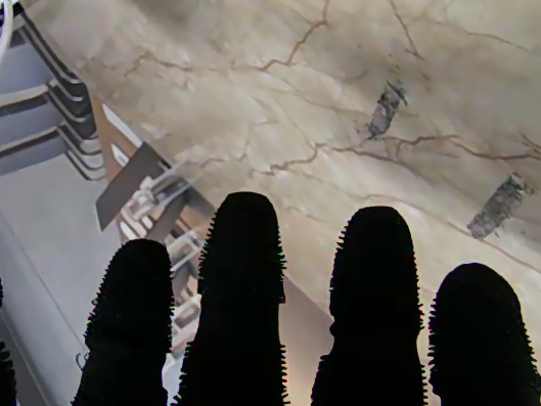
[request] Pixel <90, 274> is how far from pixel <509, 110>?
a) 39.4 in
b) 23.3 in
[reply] b
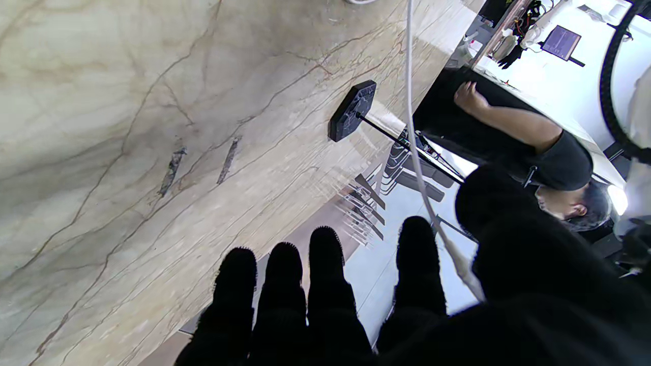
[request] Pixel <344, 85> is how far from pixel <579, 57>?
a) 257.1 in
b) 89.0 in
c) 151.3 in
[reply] c
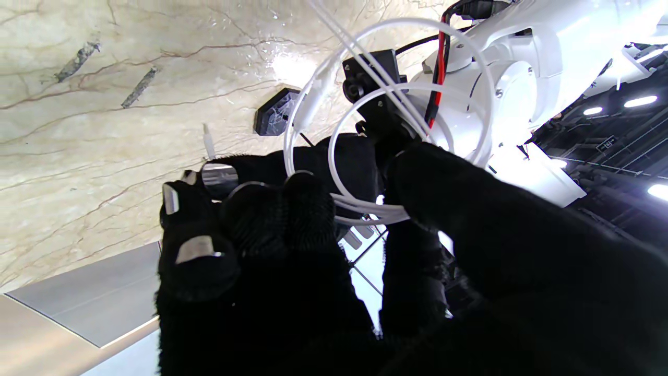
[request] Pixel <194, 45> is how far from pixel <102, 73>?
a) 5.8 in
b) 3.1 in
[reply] b
